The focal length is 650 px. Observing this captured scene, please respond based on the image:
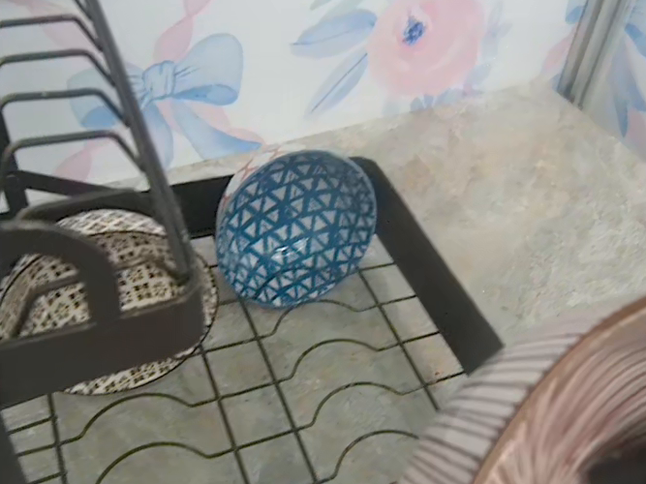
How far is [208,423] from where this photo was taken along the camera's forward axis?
409mm

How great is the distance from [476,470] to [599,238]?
555 mm

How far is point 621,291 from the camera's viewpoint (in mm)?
536

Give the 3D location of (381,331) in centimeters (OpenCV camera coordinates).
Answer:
(4.4, 6.2, 46.6)

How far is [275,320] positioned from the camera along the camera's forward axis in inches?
18.35

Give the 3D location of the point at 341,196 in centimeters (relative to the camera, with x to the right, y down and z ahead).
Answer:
(1.6, -3.0, 48.7)

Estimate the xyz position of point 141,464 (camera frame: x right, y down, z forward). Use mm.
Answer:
(-102, 121, 385)

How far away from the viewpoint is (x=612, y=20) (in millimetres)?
741

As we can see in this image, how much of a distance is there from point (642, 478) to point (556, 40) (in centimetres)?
71.4

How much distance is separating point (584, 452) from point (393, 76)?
576 millimetres

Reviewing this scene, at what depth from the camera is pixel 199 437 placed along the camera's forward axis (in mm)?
401

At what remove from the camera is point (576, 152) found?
68.0 centimetres

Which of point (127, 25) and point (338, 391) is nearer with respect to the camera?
point (338, 391)

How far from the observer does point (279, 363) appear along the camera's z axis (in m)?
0.44

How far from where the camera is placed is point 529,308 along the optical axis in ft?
1.69

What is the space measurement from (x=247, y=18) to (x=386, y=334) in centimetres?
27.6

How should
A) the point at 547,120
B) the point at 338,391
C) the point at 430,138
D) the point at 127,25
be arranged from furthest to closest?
1. the point at 547,120
2. the point at 430,138
3. the point at 127,25
4. the point at 338,391

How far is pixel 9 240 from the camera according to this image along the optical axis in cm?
13.0

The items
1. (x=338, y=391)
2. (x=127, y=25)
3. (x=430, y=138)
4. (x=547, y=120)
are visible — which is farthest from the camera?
(x=547, y=120)

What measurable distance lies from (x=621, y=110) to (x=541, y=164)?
7.61 inches

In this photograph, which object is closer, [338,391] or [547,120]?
[338,391]

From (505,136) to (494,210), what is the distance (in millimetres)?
124
